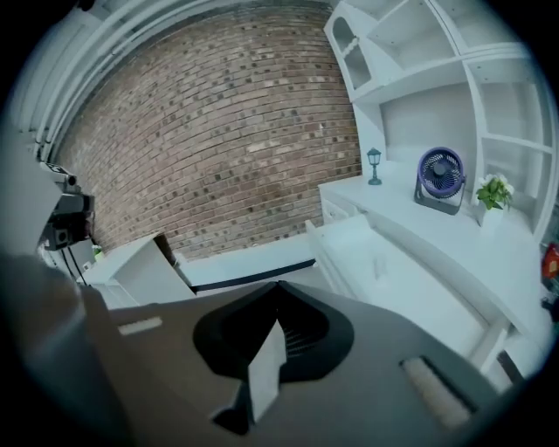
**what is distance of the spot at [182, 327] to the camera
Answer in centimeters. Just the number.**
3.8

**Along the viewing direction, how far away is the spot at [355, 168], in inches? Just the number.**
37.1

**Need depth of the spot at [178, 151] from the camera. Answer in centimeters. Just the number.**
73.1

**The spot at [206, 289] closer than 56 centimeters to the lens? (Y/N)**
N

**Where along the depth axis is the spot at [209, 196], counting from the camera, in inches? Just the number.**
35.3

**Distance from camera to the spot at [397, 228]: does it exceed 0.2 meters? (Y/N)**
Y

